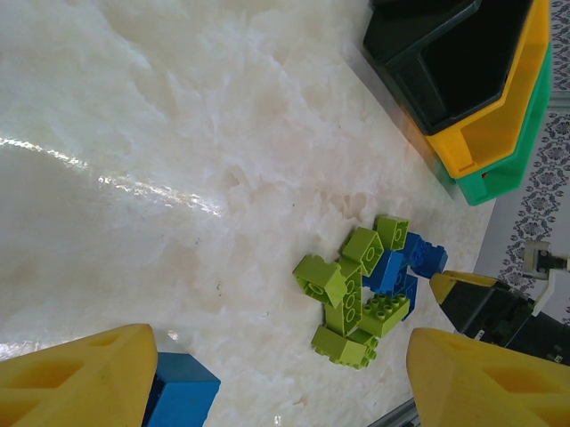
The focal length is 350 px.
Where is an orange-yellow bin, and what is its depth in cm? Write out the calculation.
Location: (484, 138)
Edges: (448, 171), (547, 46)
Apparent size = sqrt((547 - 448)^2 + (171 - 46)^2) = 159 px
Physical size: about 17.9 cm
Distance from the camera = focal length * physical size / apparent size = 350 * 17.9 / 159 = 39.4 cm
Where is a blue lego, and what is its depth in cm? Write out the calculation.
Location: (380, 282)
Edges: (376, 293), (388, 250)
Apparent size = sqrt((388 - 376)^2 + (293 - 250)^2) = 45 px
Physical size: about 4.2 cm
Distance from the camera = focal length * physical size / apparent size = 350 * 4.2 / 45 = 32.7 cm
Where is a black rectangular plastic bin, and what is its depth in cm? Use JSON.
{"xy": [442, 53], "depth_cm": 33.5}
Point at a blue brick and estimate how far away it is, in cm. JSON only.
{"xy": [411, 291], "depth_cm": 41.6}
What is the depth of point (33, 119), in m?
0.13
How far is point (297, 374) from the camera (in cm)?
31.5
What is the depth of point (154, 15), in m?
0.15
